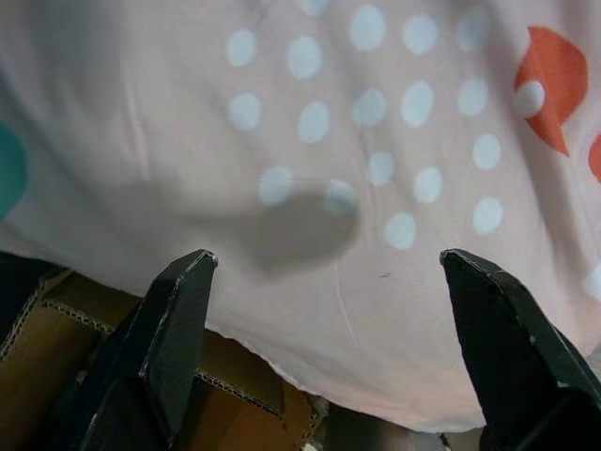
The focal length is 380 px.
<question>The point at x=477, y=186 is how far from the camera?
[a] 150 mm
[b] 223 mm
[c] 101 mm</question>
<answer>a</answer>
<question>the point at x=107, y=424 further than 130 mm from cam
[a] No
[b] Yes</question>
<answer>a</answer>
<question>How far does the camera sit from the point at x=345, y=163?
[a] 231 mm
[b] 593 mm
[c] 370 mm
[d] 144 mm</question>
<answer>d</answer>
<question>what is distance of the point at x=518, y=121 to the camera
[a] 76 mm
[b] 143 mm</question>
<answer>b</answer>
